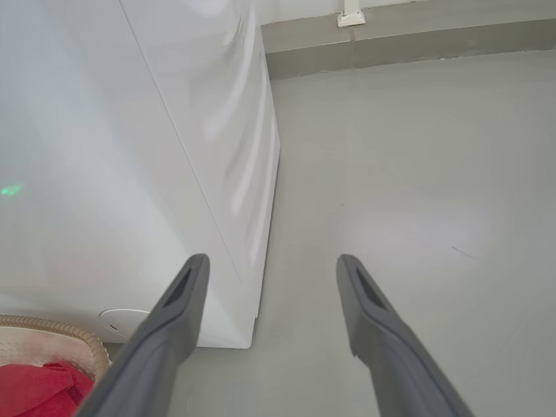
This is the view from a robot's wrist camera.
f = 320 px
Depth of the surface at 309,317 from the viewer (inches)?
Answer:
17.3 in.
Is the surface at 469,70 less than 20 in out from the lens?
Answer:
No.
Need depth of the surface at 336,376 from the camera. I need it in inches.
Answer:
14.9 in.
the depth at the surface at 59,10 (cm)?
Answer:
12.7 cm.
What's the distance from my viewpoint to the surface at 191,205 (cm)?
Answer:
23.8 cm.
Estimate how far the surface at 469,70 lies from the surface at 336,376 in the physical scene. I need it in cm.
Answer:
83.5 cm.
